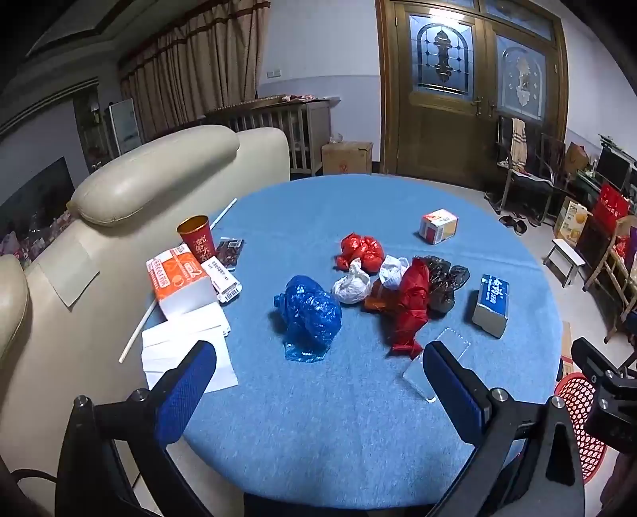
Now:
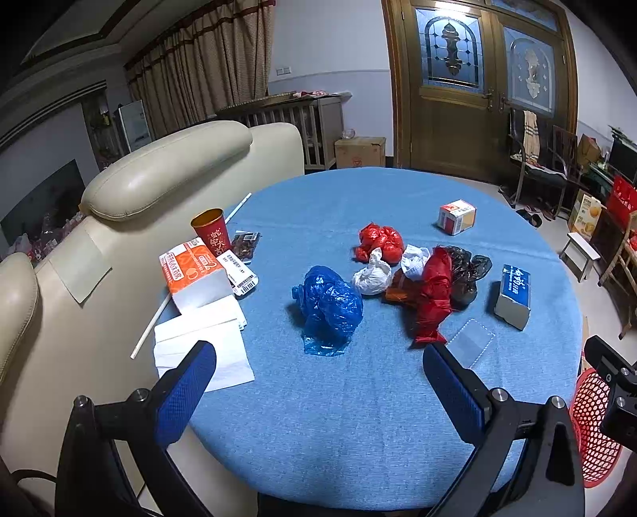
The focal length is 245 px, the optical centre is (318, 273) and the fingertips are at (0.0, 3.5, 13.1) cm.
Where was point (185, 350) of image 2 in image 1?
[178, 353]
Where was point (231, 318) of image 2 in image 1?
[215, 324]
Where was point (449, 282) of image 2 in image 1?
[426, 292]
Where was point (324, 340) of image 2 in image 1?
[304, 347]
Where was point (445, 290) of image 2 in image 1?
[421, 300]
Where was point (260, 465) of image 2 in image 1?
[245, 467]
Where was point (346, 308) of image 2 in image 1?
[325, 317]
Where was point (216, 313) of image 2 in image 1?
[201, 319]
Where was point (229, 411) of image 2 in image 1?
[214, 414]
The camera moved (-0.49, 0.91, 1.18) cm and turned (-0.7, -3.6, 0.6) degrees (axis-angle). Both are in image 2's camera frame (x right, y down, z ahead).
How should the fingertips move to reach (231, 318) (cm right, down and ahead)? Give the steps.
Same point in image 1: (215, 324)
Lens distortion: small
Corrected for the turn = (215, 324) rotated by (0.7, 3.6, -0.6) degrees = (233, 321)
Disparity in y = 321 − 318 = 3 px, too small to triangulate
Depth by eye ≈ 31.5 cm
Right of the camera ≈ -11.8 cm
Down from the camera ≈ 6.1 cm
From the fingertips = (right, down, depth) − fingertips = (-11.8, 6.1, 31.5) − (0.0, 3.5, 13.1) = (-11.8, 2.6, 18.4) cm
Would the fingertips close on that exact spot? no
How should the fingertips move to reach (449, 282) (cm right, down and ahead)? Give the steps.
Same point in image 1: (426, 292)
Lens distortion: too large to triangulate
Depth by eye ≈ 26.4 cm
Right of the camera ≈ 15.8 cm
Down from the camera ≈ 1.1 cm
From the fingertips = (right, down, depth) − fingertips = (15.8, 1.1, 26.4) − (0.0, 3.5, 13.1) = (15.8, -2.4, 13.3) cm
Would the fingertips close on that exact spot? no
